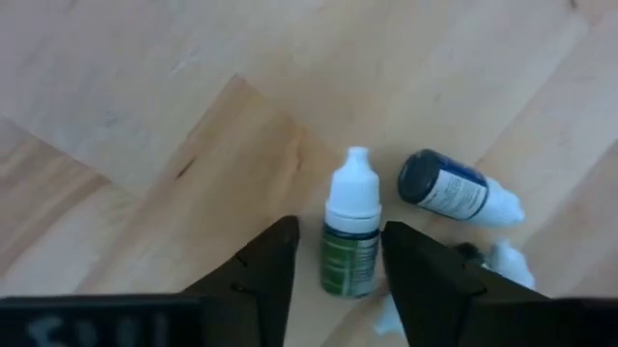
### Where along the depth axis is the white cap at (352, 203), counting from the camera in centimetres? No need to be exact. Use a full sentence.
The distance from the camera to the white cap at (352, 203) comes out to 9 cm.

